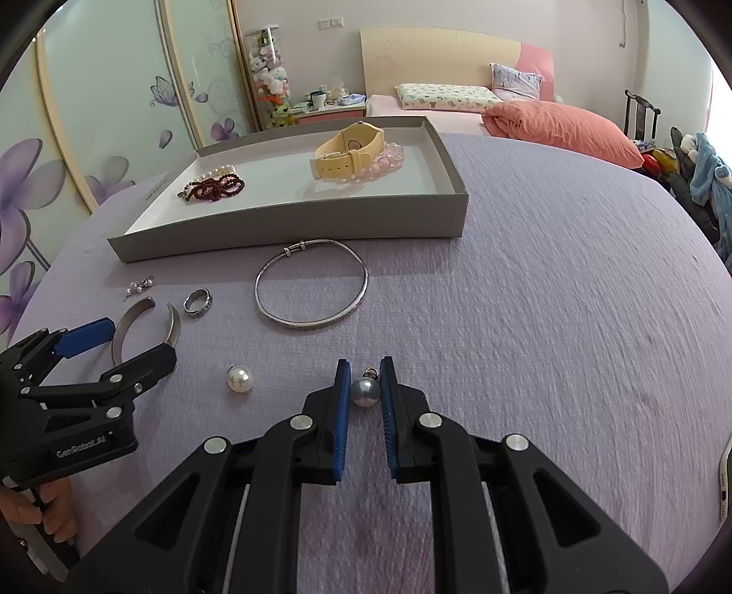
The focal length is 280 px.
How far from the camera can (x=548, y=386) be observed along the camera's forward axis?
113 millimetres

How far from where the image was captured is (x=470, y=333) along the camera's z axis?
13.8 centimetres

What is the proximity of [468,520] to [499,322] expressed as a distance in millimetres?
117

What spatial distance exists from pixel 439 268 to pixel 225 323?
135 mm

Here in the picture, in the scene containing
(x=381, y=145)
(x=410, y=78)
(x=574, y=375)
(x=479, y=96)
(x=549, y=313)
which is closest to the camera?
(x=574, y=375)

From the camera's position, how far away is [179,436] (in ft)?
0.362

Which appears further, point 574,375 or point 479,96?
point 479,96

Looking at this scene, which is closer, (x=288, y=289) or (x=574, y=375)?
(x=574, y=375)

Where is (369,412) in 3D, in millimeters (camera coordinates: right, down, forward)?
(2, 51, 118)

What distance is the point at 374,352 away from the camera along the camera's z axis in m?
0.137

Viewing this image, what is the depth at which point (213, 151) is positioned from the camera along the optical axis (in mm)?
322

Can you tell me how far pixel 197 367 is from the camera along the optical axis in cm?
13.7

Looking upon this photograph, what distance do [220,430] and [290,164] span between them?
28.2 centimetres

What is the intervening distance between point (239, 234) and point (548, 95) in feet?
8.057

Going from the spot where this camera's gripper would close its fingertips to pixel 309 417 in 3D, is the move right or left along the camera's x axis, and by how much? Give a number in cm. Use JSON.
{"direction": "left", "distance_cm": 1.7}

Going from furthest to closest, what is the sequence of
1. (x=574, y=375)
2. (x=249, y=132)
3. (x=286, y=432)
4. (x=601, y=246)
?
(x=249, y=132) > (x=601, y=246) > (x=574, y=375) > (x=286, y=432)

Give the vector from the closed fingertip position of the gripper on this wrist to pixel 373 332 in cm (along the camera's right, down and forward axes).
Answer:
(0.3, -1.8, 1.5)

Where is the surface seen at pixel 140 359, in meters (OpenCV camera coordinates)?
(-0.116, 0.032, 0.108)

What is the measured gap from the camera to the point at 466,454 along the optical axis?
0.059 m

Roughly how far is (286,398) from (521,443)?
102 mm

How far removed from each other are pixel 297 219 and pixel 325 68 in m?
2.111

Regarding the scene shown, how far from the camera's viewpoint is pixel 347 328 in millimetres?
147

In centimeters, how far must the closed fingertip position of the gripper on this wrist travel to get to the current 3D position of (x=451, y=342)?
4.4

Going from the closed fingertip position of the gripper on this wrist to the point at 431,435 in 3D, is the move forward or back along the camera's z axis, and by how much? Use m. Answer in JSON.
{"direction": "back", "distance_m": 0.062}

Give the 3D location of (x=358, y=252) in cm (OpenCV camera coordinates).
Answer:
(-0.4, -2.9, 18.3)

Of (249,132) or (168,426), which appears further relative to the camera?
(249,132)

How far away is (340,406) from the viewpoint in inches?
3.24
